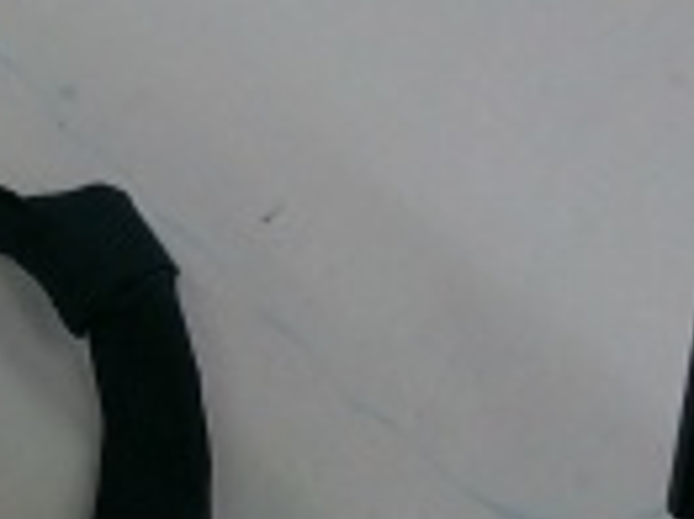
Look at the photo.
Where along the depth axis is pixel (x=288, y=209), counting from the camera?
17.8 cm

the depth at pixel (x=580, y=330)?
18.1 cm

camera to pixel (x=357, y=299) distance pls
17.5 cm

